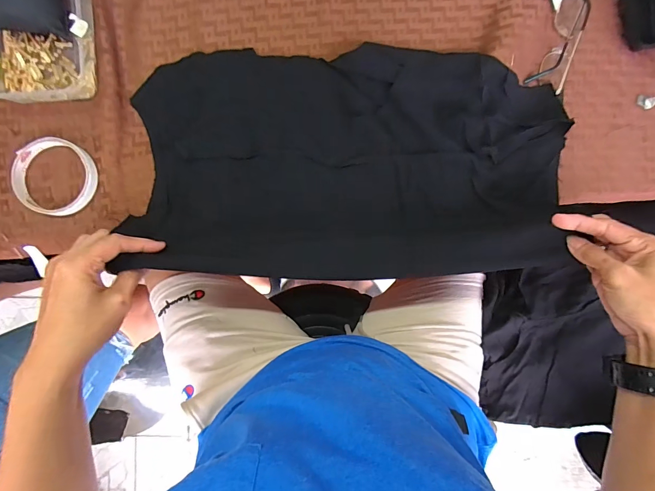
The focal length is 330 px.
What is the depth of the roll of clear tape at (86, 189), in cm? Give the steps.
Edge pixels: (9, 176), (99, 176)
Actual span: about 9.9 cm
Span in pixels = 99 - 9 = 90 px
Depth = focal length * actual span / span in pixels = 330 * 9.9 / 90 = 36.3 cm
